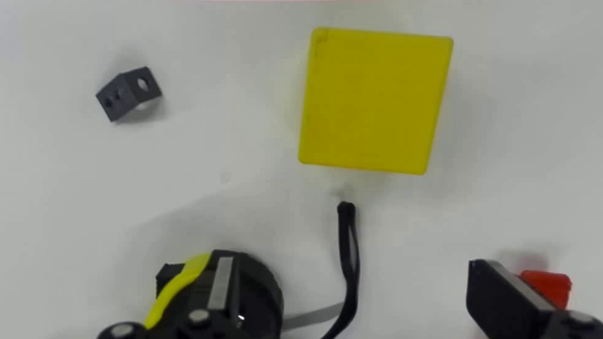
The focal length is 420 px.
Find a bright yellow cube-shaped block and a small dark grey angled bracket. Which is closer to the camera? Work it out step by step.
Bright yellow cube-shaped block: pixel (375, 100), depth ≈ 15.4 cm
Small dark grey angled bracket: pixel (129, 93), depth ≈ 19.8 cm
Comparison: 15.4 < 19.8
Closer to the camera: bright yellow cube-shaped block
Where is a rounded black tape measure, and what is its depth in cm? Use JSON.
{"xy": [259, 283], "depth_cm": 21.4}
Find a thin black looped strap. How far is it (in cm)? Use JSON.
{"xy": [351, 296], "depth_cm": 22.9}
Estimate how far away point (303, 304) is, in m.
0.24
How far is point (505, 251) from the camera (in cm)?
21.9
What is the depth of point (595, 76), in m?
0.19
